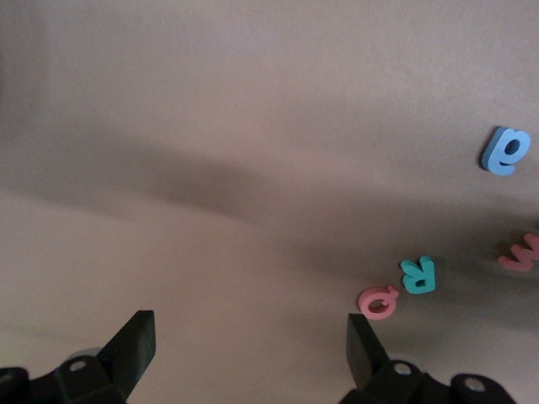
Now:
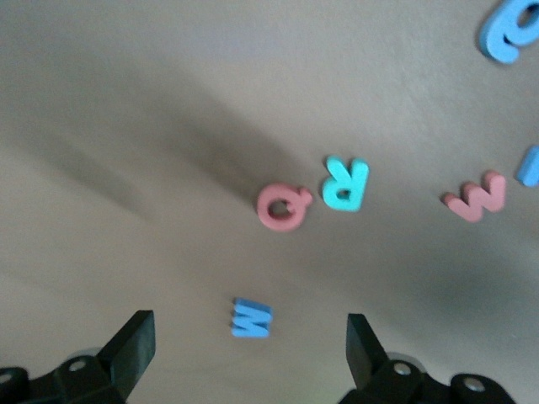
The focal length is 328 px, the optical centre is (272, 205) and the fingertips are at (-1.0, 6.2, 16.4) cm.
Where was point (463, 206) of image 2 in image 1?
[515, 263]
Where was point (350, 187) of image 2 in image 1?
[424, 277]
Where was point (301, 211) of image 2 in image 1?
[393, 302]
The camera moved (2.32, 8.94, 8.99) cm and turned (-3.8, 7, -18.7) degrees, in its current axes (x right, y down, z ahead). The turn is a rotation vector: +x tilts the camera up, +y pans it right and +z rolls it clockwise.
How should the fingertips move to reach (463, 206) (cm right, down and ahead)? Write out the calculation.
Match in image 1: (515, 263)
Lens distortion: small
Corrected for the turn = (515, 263) rotated by (3.8, -7, 18.7) degrees = (431, 300)
Parallax in y = 300 − 206 = 94 px
Pixels from centre = 300 − 205 = 95 px
Depth = (focal length × move down − pixels from centre × move ahead) / parallax = (328 × 8.94 − 95 × 8.99) / 94 = (2932.32 − 854.05) / 94 = 2078.27 / 94 = 22.1 cm
Right of the camera ≈ 13.1 cm
Down from the camera ≈ 0.1 cm
Offset = (right, down, depth) − fingertips = (13.1, 0.1, 22.1) − (-1.0, 6.2, 16.4) = (14.1, -6.1, 5.7) cm
Between the fingers? no
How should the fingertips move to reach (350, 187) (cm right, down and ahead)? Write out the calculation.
Match in image 1: (424, 277)
Lens distortion: small
Corrected for the turn = (424, 277) rotated by (3.8, -7, 18.7) degrees = (351, 288)
Parallax in y = 288 − 187 = 101 px
Pixels from centre = 288 − 205 = 83 px
Depth = (focal length × move down − pixels from centre × move ahead) / parallax = (328 × 8.94 − 83 × 8.99) / 101 = (2932.32 − 746.17) / 101 = 2186.15 / 101 = 21.6 cm
Right of the camera = (x − centre x) × depth / focal length = (350 − 272) × 21.6 / 328 = 5.1 cm
Down from the camera = (y − centre y) × depth / focal length = (187 − 205) × 21.6 / 328 = -1.2 cm
Offset = (right, down, depth) − fingertips = (5.1, -1.2, 21.6) − (-1.0, 6.2, 16.4) = (6.1, -7.4, 5.2) cm
Between the fingers? no
